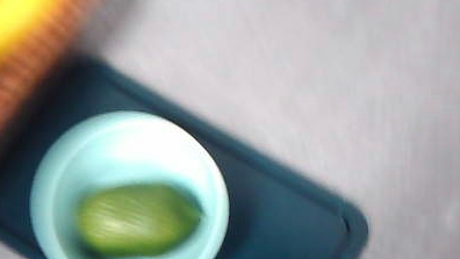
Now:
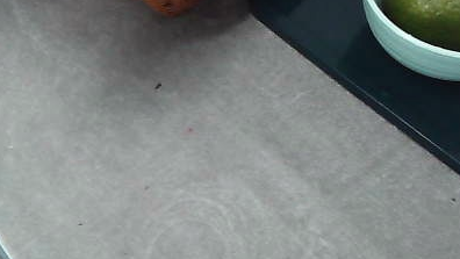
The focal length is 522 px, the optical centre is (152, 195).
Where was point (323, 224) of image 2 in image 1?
out of view
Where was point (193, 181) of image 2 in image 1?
out of view
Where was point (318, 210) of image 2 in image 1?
out of view
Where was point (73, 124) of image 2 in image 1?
out of view
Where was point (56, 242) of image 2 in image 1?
out of view
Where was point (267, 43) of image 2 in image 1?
out of view
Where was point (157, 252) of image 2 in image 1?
out of view
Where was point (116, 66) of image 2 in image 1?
out of view
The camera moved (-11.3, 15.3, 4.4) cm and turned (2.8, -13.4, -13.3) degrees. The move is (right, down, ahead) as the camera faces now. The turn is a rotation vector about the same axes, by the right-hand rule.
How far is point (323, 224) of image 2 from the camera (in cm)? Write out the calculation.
Match in image 1: out of view, so can't triangulate
Estimated depth ≈ 30.9 cm
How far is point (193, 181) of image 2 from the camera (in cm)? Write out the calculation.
Match in image 1: out of view, so can't triangulate
Estimated depth ≈ 33.5 cm
